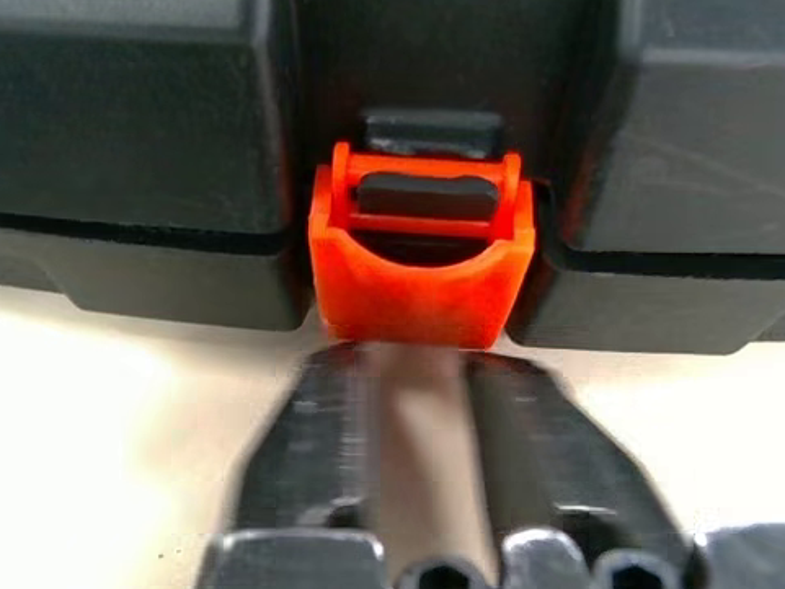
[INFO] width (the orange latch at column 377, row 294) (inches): 1.0
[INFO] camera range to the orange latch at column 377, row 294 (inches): 3.2
